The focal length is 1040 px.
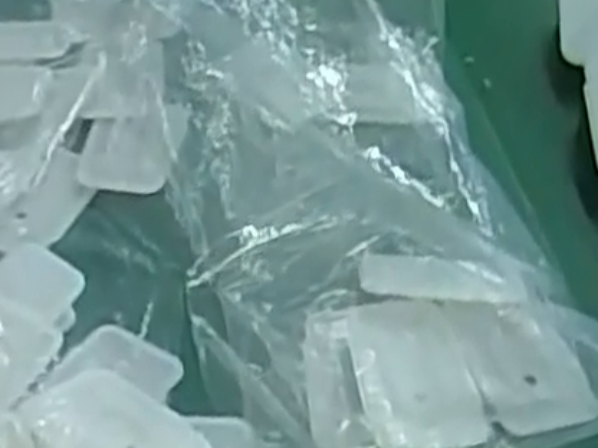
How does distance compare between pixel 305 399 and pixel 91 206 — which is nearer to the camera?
pixel 305 399

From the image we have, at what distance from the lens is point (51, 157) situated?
1.550ft

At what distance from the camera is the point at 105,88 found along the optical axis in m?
0.49

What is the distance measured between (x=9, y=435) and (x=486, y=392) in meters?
0.17

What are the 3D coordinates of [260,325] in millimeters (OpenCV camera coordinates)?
(-15, 41, 421)

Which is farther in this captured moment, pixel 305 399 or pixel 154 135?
pixel 154 135

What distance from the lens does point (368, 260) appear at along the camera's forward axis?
0.44 meters

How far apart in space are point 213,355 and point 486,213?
131mm

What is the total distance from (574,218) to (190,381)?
19.9 centimetres

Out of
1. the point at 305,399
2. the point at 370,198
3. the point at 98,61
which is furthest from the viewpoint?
the point at 98,61

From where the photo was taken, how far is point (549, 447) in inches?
14.88

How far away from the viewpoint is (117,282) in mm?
439

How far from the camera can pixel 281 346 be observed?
0.41 meters

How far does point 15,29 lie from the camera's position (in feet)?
1.75

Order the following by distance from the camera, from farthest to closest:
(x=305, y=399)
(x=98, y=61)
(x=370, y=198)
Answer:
1. (x=98, y=61)
2. (x=370, y=198)
3. (x=305, y=399)

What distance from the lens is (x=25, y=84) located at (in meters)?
0.50

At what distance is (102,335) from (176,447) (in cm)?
7.1

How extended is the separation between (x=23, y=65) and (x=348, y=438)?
0.27m

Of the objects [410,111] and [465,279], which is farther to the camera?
[410,111]

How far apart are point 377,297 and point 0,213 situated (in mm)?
168

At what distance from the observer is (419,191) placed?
438 millimetres

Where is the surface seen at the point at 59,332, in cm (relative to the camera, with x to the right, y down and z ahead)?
(-9.3, 4.2, 40.2)

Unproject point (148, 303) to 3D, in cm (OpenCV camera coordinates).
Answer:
(-6.2, 3.3, 43.0)
